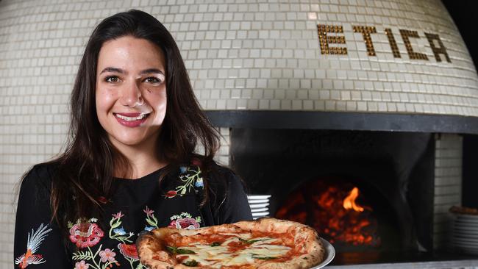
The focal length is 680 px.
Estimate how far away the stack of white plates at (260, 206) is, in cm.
349.6
